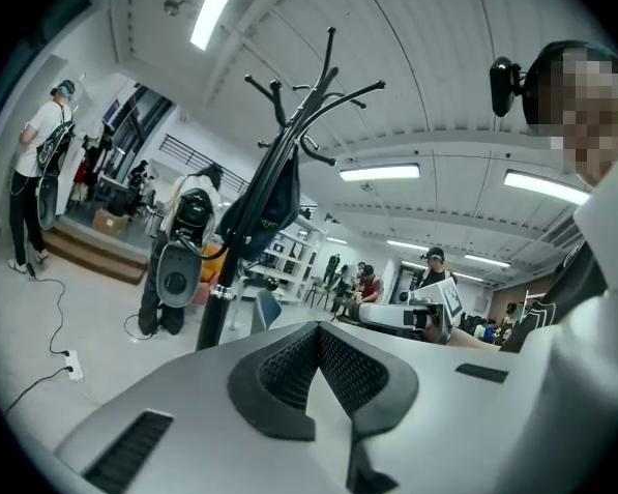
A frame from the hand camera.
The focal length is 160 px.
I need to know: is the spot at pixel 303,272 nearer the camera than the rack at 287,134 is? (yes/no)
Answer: no
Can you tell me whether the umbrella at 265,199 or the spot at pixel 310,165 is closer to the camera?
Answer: the umbrella at 265,199
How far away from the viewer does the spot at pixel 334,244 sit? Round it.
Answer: 501 cm
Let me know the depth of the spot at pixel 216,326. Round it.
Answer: 29 cm
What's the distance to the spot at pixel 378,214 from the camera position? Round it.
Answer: 348 cm
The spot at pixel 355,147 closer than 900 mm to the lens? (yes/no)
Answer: no
